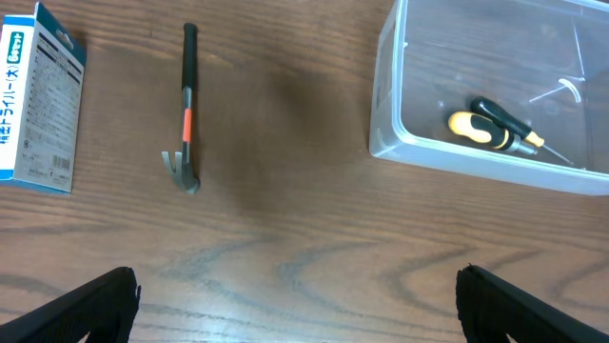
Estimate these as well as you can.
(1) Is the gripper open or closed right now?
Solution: The gripper is open, with its two fingers spread wide apart.
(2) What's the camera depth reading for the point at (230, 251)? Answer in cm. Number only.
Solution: 30.4
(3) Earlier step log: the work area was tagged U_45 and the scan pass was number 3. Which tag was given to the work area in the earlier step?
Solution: The work area was tagged U_45.
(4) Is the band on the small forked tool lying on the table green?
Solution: No, the band on that tool is orange-red.
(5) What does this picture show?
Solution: A wooden surface seen from above holds a small black and grey tool with an orange band, a printed box at the left, and a clear-bottomed bin with screwdriver-like tools in it, with dark gripper fingers at the lower corners.
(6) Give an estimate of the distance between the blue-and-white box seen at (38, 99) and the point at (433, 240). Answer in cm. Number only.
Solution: 39.1
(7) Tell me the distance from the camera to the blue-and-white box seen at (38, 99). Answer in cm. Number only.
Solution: 24.7
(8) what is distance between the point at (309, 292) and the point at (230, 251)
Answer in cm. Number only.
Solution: 8.9
